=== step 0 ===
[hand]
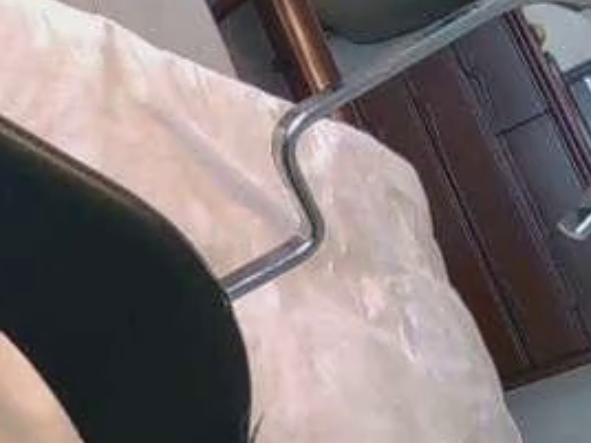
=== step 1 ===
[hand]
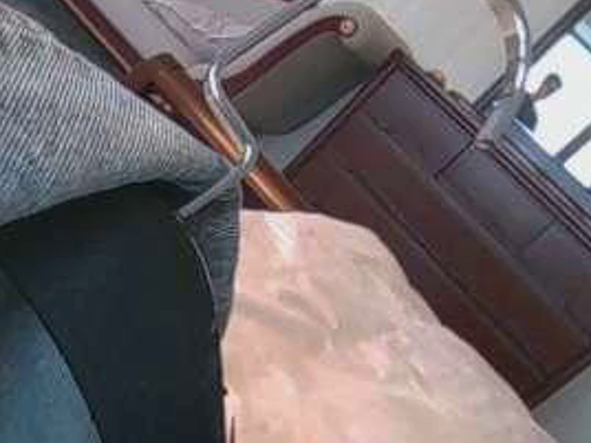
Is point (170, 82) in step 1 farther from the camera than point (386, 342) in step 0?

Yes.

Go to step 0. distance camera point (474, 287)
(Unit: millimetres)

2863

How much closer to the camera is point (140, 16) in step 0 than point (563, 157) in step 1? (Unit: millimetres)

2037

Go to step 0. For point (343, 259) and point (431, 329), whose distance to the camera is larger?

point (431, 329)

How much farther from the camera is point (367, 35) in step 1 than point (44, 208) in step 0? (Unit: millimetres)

2696

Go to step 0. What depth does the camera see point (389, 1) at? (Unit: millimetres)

2986

